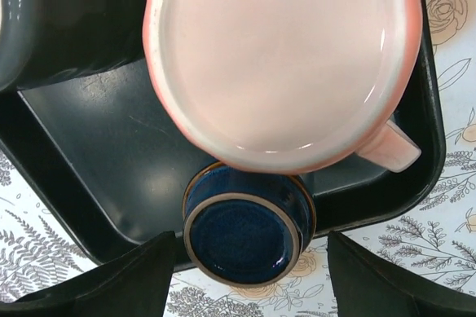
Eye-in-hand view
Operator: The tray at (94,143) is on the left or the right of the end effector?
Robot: Left.
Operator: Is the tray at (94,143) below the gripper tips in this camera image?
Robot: No.
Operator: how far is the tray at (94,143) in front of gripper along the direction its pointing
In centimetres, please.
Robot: 8.2 centimetres.
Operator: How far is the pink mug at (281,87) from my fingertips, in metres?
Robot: 0.077 metres.
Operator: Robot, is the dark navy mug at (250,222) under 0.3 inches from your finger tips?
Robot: No.
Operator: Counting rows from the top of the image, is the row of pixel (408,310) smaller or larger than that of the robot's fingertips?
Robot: Larger.
